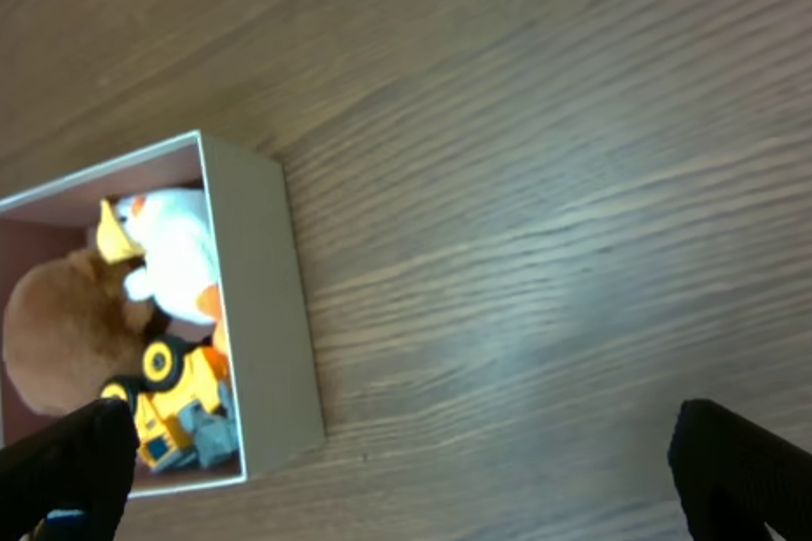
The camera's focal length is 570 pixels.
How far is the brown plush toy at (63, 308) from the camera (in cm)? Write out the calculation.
Physical span ≈ 9.1 cm
Edge pixels: (40, 264), (103, 383)
Span in the image = √((103 - 40)² + (383 - 264)²) = 135 px
Depth = focal length · physical span / span in the image = 570 · 9.1 / 135 = 38.4 cm
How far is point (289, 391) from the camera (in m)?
0.337
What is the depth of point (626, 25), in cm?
33.8
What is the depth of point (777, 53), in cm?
30.8
